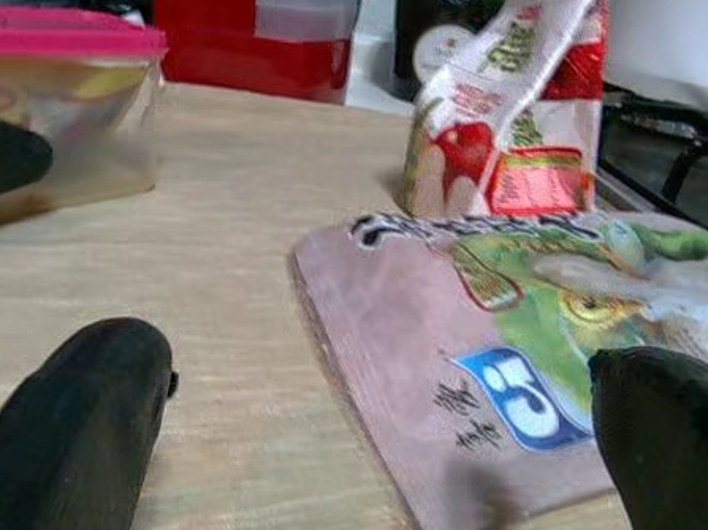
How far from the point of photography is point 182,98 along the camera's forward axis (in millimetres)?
413

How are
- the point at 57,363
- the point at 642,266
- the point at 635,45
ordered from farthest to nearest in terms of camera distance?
the point at 635,45 > the point at 642,266 > the point at 57,363

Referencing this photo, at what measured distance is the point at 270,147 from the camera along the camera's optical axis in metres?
0.38

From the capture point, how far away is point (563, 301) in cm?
18.7

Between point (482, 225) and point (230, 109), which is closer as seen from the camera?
point (482, 225)

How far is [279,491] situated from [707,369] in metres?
0.09

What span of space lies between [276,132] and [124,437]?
350mm

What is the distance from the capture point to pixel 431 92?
31.0 centimetres

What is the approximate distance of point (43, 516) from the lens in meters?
0.06

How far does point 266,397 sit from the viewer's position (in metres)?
0.17

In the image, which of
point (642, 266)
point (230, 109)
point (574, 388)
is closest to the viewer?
point (574, 388)

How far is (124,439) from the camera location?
79 mm

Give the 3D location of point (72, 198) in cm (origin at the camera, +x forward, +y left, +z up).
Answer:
(25.8, 11.5, 2.7)

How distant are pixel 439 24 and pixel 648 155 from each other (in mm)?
203

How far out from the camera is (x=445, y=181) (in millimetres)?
288

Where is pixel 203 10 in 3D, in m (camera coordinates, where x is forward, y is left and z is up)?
(0.424, 0.099, 0.166)

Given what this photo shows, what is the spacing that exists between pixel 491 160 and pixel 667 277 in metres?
0.08

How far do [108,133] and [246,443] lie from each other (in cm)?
15.6

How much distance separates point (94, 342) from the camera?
85 millimetres

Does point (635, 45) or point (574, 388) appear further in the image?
point (635, 45)

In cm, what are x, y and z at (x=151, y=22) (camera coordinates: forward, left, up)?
(43.8, 13.8, 16.4)

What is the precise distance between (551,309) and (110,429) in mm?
140

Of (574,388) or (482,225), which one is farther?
(482,225)
